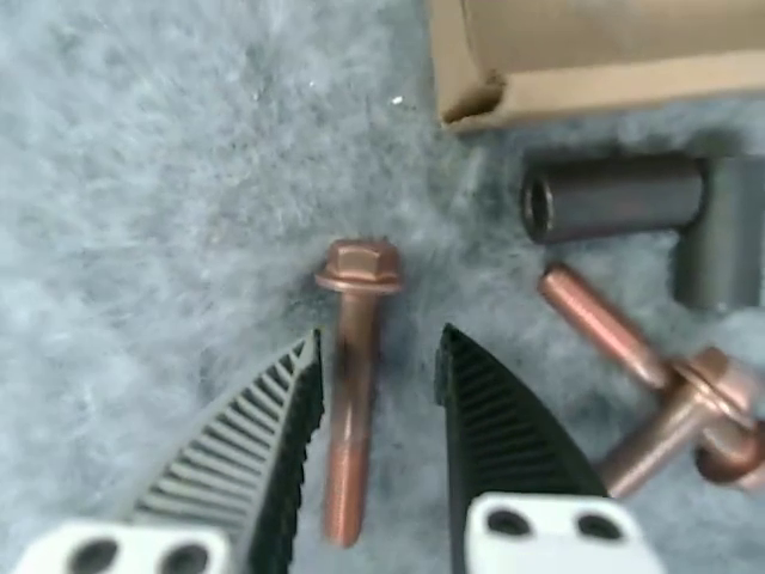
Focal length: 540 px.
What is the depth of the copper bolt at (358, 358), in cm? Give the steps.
Real size: about 7.2 cm
Opposite edges: (358, 239), (358, 533)
Size in pixels = 533 - 239 = 294 px
Distance = focal length * real size / size in pixels = 540 * 7.2 / 294 = 13.2 cm
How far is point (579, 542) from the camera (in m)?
0.072
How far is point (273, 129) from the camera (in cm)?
12.9
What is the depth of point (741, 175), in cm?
12.4
